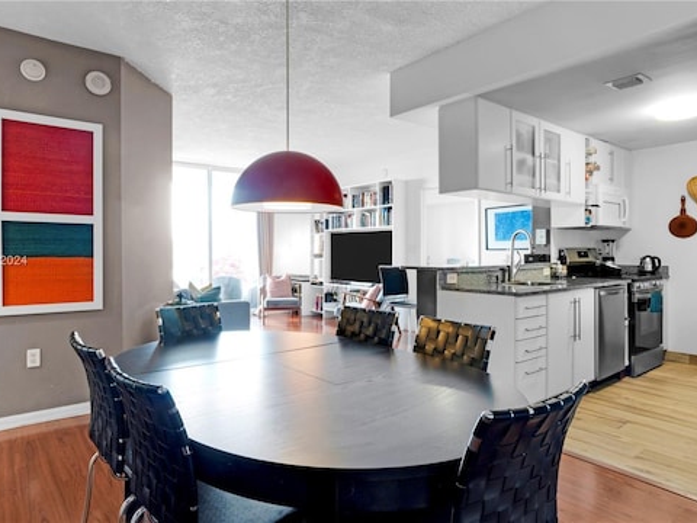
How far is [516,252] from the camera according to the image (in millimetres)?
5773

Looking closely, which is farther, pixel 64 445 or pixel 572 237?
pixel 572 237

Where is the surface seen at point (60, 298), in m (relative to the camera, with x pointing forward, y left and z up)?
(2.97, 1.99, -0.26)

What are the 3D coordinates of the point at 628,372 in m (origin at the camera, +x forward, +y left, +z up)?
(4.37, -2.51, -1.00)

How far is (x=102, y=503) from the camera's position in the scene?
6.45 ft

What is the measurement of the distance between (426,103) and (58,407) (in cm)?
338

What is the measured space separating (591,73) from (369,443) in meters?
2.80

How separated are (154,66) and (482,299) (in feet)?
9.77

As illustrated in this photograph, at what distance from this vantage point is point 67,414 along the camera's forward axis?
9.82 feet

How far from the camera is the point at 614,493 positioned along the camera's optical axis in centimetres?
228

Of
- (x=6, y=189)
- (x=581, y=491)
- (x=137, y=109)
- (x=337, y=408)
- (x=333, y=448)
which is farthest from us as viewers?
(x=137, y=109)

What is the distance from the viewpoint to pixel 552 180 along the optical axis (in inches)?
156

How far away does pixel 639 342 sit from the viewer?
445cm

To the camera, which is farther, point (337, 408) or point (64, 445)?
point (64, 445)

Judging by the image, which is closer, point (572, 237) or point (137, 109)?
point (137, 109)

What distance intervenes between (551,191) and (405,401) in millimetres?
3125

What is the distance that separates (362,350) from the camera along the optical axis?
207 cm

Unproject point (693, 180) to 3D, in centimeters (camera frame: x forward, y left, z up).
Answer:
(485, -339, 80)

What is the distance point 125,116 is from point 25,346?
1783mm

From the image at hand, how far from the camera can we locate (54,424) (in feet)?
9.33

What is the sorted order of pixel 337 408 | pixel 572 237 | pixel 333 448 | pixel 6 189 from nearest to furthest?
pixel 333 448
pixel 337 408
pixel 6 189
pixel 572 237

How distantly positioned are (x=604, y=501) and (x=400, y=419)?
1570 mm

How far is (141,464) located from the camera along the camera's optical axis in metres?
1.21
